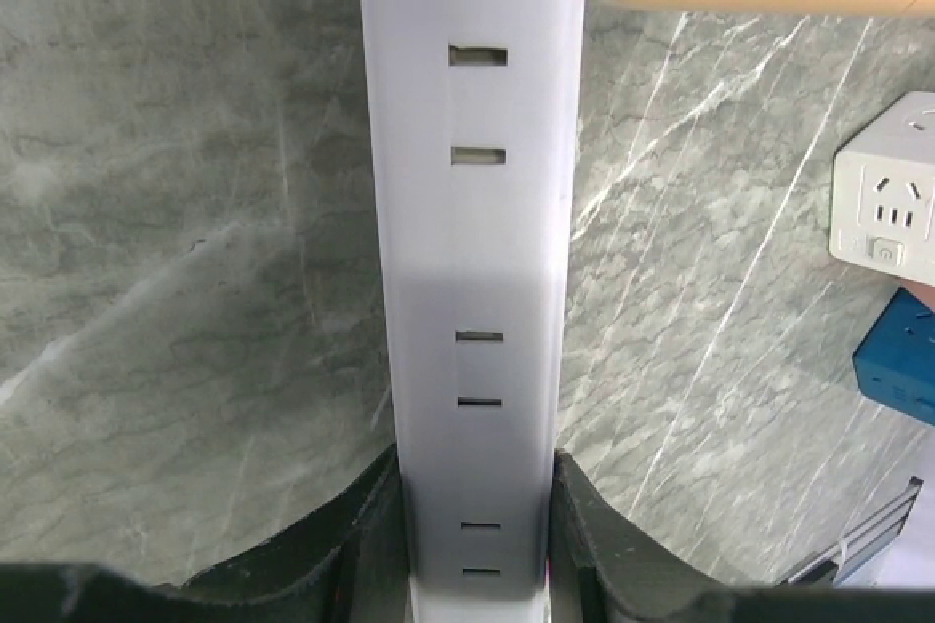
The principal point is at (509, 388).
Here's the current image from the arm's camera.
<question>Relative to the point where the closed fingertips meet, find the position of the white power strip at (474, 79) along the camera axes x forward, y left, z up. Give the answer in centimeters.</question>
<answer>(-5.9, -0.1, 6.3)</answer>
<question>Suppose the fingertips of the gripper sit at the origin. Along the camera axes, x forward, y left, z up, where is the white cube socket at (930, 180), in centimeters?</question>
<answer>(10.5, -17.9, 10.3)</answer>
